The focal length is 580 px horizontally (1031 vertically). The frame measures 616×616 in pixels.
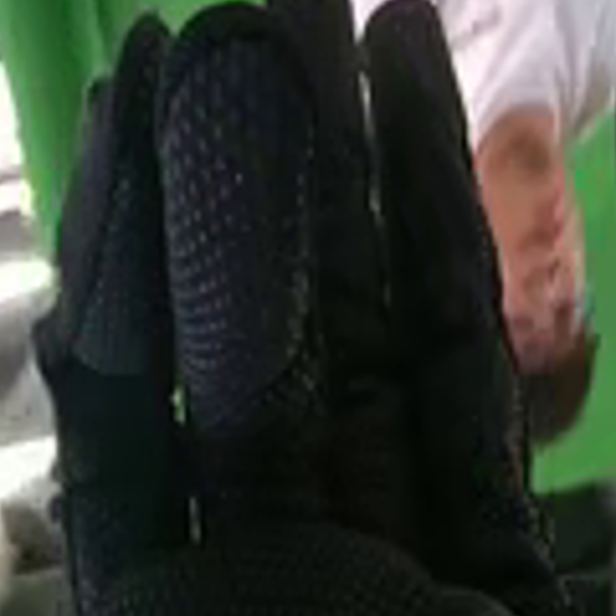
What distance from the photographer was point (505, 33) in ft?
2.43

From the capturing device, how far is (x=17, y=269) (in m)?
3.32

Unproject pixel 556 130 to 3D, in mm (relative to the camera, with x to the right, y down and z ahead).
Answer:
(339, -136, 778)

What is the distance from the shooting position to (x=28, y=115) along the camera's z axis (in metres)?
1.30

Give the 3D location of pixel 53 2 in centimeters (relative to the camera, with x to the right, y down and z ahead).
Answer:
(-58.3, -39.5, 131.0)

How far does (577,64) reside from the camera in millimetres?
775

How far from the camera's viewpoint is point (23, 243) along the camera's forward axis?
330.4cm

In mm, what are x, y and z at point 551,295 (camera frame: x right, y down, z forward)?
(319, -10, 755)

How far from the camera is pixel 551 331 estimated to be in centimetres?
76.3

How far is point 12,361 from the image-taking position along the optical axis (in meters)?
3.33

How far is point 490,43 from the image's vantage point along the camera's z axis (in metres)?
0.75

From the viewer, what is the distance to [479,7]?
0.73 meters
